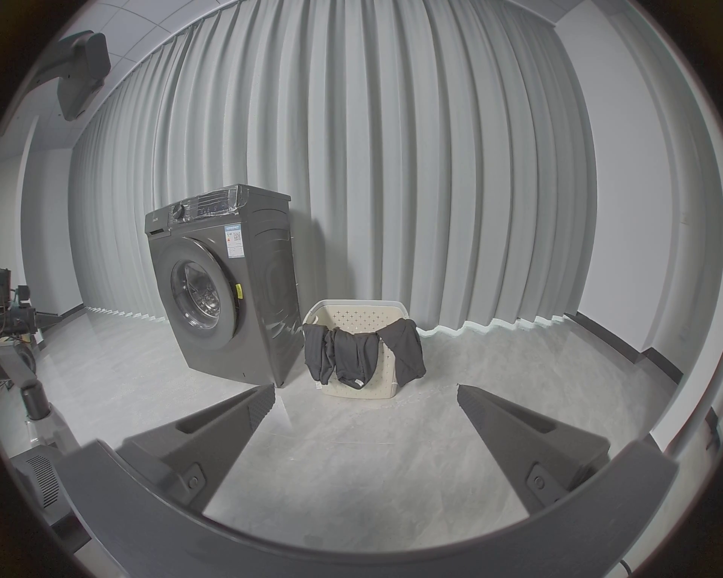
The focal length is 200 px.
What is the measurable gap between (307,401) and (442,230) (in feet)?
3.627

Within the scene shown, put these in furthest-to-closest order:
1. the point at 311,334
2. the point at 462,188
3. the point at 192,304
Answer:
the point at 462,188 > the point at 192,304 > the point at 311,334

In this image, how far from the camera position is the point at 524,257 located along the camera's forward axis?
105.6cm

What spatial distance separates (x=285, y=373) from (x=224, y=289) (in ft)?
1.629

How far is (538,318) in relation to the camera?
1.221 metres

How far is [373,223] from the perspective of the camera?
1035 mm

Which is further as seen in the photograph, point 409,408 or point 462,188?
point 462,188

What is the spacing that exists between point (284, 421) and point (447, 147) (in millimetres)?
1547

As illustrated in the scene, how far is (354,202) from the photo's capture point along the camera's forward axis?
105.1 centimetres

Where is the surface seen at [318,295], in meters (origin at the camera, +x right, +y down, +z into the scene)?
(-0.276, 0.043, 1.243)

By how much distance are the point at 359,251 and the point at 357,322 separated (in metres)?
0.432

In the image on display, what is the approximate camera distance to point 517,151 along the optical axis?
0.859 metres

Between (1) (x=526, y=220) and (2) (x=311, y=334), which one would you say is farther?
(1) (x=526, y=220)

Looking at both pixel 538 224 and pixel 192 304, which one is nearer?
pixel 192 304

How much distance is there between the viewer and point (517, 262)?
3.568 ft

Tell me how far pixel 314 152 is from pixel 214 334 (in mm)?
1045

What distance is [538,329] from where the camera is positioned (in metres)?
1.146

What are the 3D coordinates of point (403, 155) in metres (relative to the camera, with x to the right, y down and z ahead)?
(0.217, -0.702, 0.898)

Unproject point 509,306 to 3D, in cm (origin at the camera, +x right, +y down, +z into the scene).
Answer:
(105.3, 12.8, 119.0)

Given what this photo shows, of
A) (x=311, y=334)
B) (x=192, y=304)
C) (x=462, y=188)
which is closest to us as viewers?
(x=311, y=334)

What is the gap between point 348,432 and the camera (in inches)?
23.79

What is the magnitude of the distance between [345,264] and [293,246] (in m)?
0.329

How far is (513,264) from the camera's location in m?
1.108
